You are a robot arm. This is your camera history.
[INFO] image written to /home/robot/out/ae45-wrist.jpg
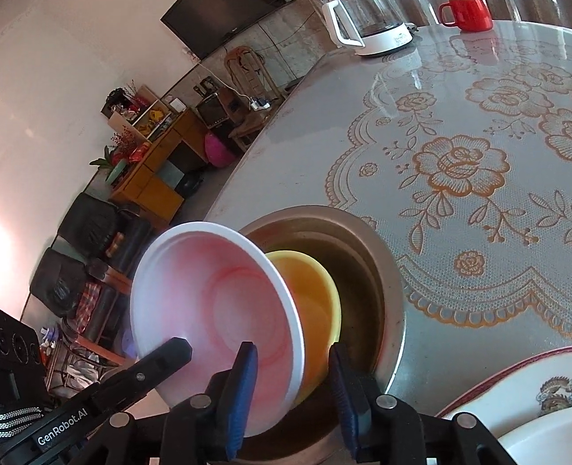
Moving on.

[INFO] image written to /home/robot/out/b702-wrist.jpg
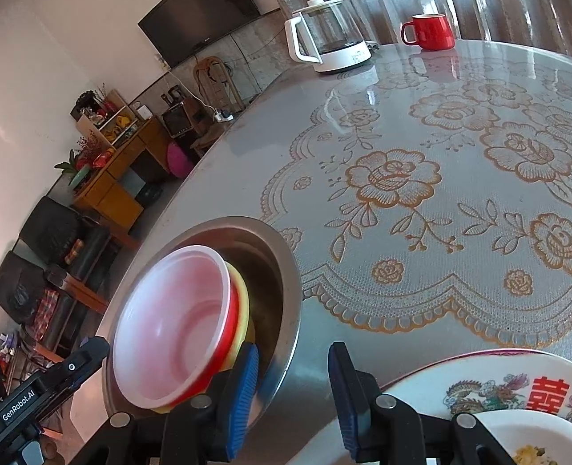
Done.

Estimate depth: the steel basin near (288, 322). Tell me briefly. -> Approximately 11.9 cm.
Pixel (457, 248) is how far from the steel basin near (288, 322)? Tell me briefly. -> I get 12.6 cm.
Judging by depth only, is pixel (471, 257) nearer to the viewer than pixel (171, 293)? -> yes
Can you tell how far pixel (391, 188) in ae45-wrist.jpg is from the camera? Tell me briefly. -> Depth: 22.8 cm.
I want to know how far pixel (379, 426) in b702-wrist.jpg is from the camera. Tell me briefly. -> Somewhere near 6.1 cm.
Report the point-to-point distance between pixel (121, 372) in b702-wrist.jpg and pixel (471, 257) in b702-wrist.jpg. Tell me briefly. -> About 24.7 cm.
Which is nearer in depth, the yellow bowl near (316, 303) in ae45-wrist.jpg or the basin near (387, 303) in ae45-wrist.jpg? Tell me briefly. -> The basin, I think.
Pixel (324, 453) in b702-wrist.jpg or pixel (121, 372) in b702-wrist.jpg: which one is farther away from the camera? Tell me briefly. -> Pixel (121, 372) in b702-wrist.jpg is further.
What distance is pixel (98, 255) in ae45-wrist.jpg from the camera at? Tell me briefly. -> Its depth is about 215.0 cm.
